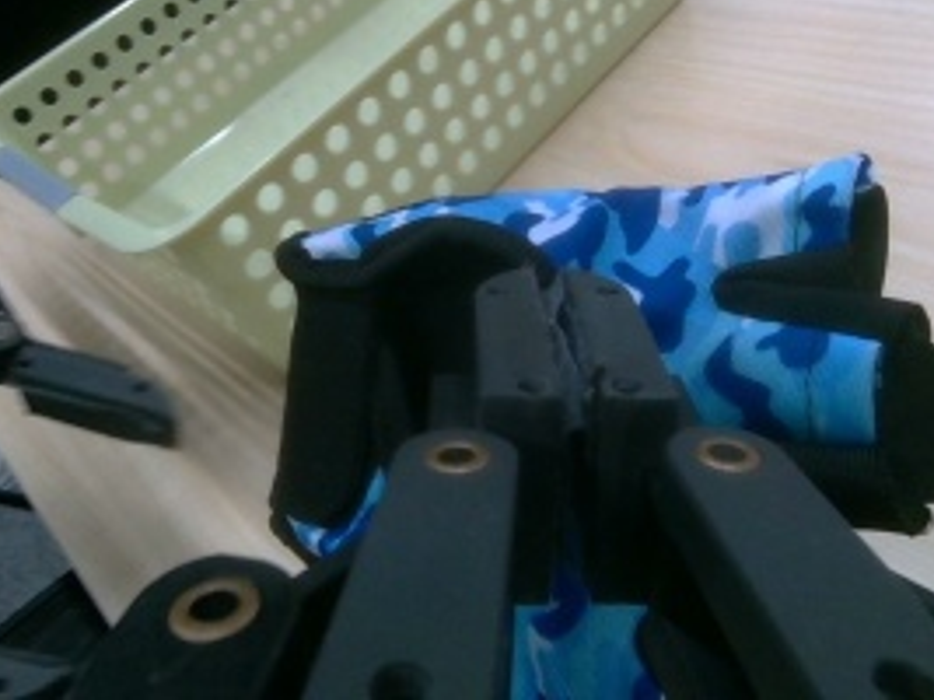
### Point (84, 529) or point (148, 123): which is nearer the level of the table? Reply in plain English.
Point (84, 529) is lower.

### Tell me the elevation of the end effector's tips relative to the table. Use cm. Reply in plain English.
I'd estimate 11.2 centimeters.

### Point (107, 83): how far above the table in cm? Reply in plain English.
It's 5.8 centimeters up.

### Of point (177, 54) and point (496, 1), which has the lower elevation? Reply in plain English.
It's point (177, 54).

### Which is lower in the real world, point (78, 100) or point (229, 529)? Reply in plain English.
Point (229, 529) is lower.

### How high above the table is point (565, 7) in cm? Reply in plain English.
It's 4.6 centimeters up.

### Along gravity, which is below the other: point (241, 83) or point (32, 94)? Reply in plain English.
It's point (241, 83).

